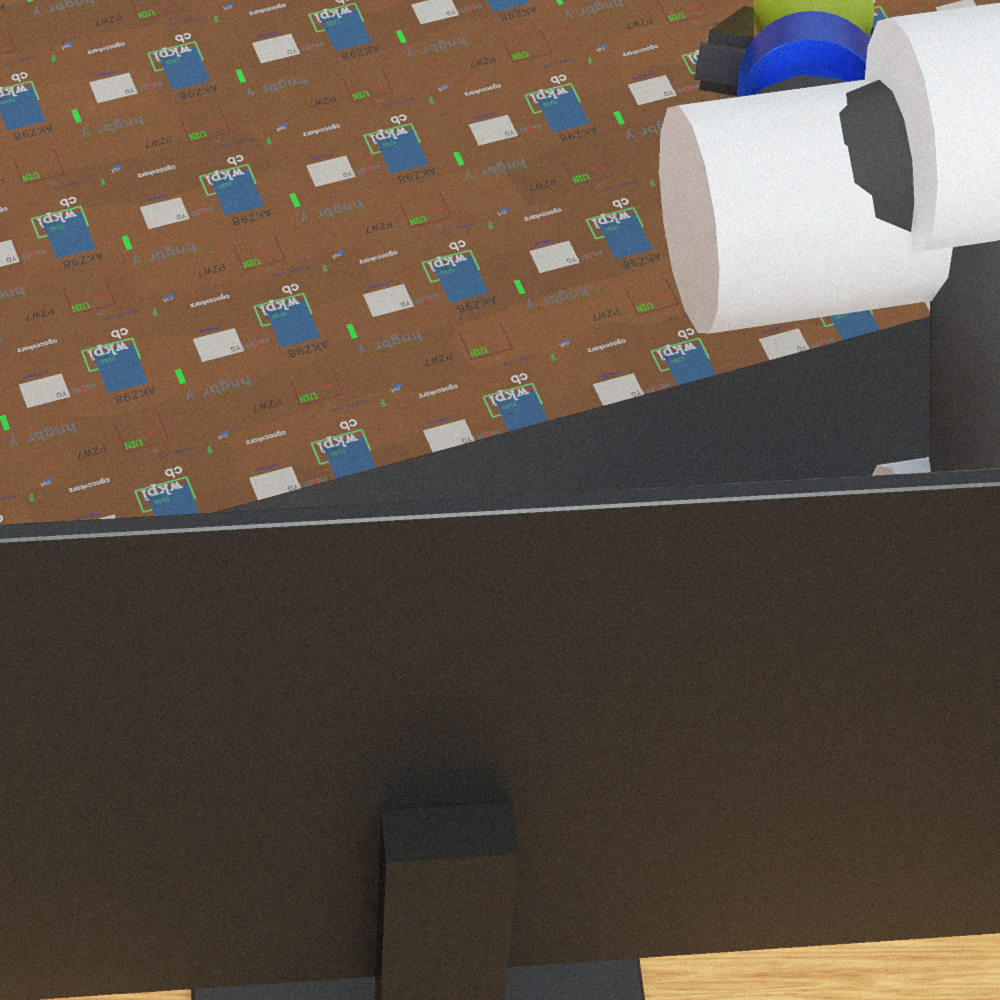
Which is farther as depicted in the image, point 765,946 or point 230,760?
point 765,946

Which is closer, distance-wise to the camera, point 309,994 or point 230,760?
point 230,760

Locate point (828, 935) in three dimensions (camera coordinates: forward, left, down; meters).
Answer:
(1.622, -0.149, 0.197)

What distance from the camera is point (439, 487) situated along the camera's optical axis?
1927 millimetres

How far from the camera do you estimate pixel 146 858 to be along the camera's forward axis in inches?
59.16

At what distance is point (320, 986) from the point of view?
5.707 ft

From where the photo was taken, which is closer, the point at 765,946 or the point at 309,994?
the point at 765,946

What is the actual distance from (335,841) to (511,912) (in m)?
0.081

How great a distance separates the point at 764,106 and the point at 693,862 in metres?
0.353

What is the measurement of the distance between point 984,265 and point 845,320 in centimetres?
151.1

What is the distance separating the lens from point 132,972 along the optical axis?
5.196 ft

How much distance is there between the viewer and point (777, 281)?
1635mm

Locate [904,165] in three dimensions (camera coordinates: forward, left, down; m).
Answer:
(1.619, -0.183, -0.151)

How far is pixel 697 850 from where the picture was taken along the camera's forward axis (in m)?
1.545

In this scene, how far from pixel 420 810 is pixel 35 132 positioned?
184.0 cm

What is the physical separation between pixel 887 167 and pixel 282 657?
0.409 metres

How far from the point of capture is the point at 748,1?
3.360 m

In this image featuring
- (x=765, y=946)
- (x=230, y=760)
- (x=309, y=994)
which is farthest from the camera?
(x=309, y=994)

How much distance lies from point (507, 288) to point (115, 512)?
0.413 m

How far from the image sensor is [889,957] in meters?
1.774

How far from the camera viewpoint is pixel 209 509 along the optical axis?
2997 millimetres

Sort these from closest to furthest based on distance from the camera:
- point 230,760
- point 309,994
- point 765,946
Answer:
point 230,760 → point 765,946 → point 309,994

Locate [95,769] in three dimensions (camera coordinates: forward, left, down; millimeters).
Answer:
(1440, 163, 108)
